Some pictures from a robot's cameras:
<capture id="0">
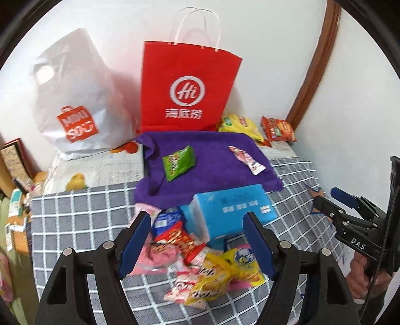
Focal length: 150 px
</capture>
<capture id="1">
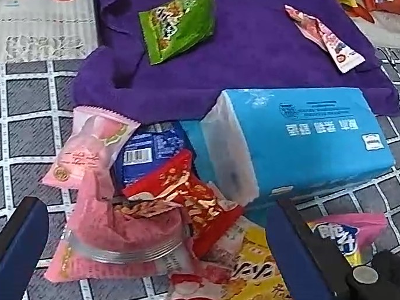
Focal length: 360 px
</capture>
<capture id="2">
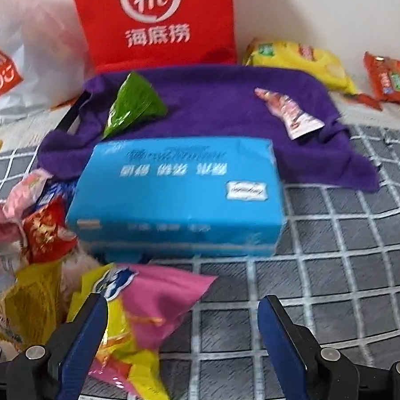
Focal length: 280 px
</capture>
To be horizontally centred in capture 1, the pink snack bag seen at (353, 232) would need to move left.
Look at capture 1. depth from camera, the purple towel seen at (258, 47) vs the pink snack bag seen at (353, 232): farther
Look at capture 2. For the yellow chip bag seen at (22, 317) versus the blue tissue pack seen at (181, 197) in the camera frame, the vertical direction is down.
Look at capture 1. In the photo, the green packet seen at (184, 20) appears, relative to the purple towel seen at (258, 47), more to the left.
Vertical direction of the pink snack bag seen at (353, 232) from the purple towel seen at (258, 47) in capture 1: down
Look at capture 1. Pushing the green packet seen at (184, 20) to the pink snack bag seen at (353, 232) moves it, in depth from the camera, closer
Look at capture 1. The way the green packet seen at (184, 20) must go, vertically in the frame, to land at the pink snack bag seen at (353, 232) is down.
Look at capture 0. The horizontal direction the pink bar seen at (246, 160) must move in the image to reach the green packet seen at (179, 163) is left.
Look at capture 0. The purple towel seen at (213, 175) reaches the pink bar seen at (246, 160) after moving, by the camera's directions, 3.9 inches right, 1.6 inches up and 1.6 inches forward.
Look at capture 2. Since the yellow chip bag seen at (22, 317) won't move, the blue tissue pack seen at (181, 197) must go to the left in the image to meet it.
